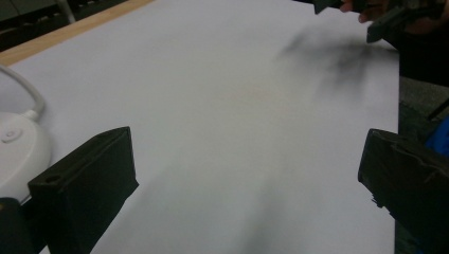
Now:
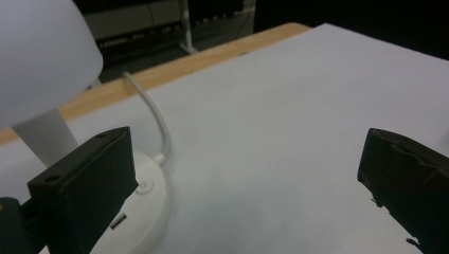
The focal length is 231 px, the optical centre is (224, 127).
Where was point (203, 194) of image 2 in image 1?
[85, 134]
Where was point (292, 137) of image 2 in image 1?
[165, 75]
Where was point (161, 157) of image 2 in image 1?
[31, 112]
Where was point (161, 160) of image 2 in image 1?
[32, 115]
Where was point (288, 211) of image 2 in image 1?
[163, 126]
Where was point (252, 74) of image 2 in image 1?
[126, 33]
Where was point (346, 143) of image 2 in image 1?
[210, 70]
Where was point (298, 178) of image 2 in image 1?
[170, 102]
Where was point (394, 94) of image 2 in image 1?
[248, 30]
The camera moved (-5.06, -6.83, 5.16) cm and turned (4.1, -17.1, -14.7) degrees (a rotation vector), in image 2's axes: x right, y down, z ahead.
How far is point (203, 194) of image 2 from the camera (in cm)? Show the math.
Same point in image 1: (85, 134)
Lens distortion: small
Without the rotation = (85, 134) rotated by (-4.1, 17.1, 14.7) degrees = (166, 126)
Shift in y = 126 − 194 = -68 px
Pixels from centre = 126 − 127 = -1 px
Depth = (focal length × move down − pixels from centre × move ahead) / shift = (231 × (-6.83) − (-1) × 5.16) / (-68) = (-1577.73 − (-5.16)) / (-68) = -1572.57 / (-68) = 23.1 cm
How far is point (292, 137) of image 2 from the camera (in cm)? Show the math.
Same point in image 1: (165, 75)
Lens distortion: small
Without the rotation = (165, 75) rotated by (-4.1, 17.1, 14.7) degrees = (247, 89)
Shift in y = 89 − 137 = -48 px
Pixels from centre = 89 − 127 = -38 px
Depth = (focal length × move down − pixels from centre × move ahead) / shift = (231 × (-6.83) − (-38) × 5.16) / (-48) = (-1577.73 − (-196.08)) / (-48) = -1381.65 / (-48) = 28.8 cm
